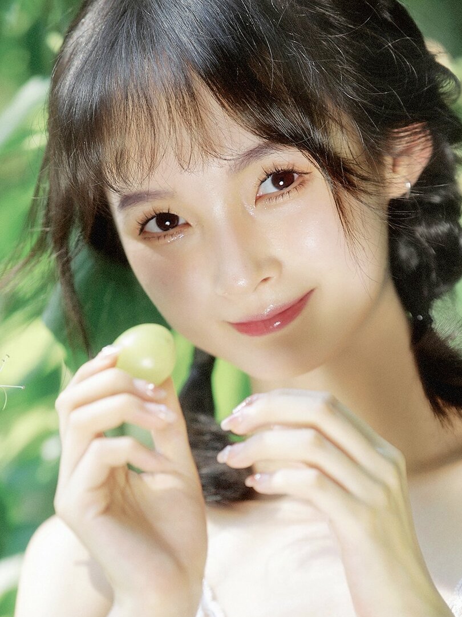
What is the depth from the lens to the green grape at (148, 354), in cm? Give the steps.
Edge pixels: (113, 346), (175, 346)
Physical span parallel to the image plane ~ 3.0 cm
Apparent span = 175 - 113 = 62 px
Focal length ~ 6020 px
Distance = focal length * physical span / apparent span = 6020 * 3.0 / 62 = 291.3 cm
